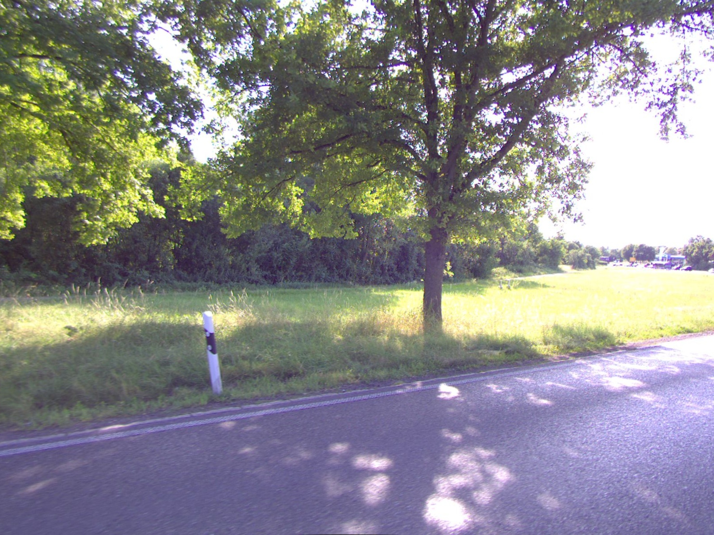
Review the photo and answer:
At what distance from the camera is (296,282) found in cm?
3148

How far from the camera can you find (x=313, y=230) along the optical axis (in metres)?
16.9

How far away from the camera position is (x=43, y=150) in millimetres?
15627

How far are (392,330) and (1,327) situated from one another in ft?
27.5

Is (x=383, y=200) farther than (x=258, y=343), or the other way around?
(x=383, y=200)

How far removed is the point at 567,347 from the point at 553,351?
34.0 inches

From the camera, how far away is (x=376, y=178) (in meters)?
15.2

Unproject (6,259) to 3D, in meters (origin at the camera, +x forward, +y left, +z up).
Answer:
(22.87, 18.51, 0.40)

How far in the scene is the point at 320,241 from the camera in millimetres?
35852

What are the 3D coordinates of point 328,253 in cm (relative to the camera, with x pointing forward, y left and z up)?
(3615, 235, 113)

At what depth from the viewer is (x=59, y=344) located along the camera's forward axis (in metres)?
7.46

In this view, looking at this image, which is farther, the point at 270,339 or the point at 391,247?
the point at 391,247

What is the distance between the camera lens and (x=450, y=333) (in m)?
9.82

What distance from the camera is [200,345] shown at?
7.21 metres

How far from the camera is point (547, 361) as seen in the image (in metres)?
7.49

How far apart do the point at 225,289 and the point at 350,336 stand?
1601cm

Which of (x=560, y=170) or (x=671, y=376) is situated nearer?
(x=671, y=376)

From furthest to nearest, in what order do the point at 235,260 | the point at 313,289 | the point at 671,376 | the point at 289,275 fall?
the point at 289,275
the point at 235,260
the point at 313,289
the point at 671,376

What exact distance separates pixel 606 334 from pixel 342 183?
29.2 ft

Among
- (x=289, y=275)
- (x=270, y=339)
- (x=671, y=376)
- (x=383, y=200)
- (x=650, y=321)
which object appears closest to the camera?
(x=671, y=376)

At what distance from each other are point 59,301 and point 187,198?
9.52 metres

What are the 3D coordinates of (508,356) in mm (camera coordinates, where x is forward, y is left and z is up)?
(8085, -2761, -1578)

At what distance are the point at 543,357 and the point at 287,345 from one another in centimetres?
463
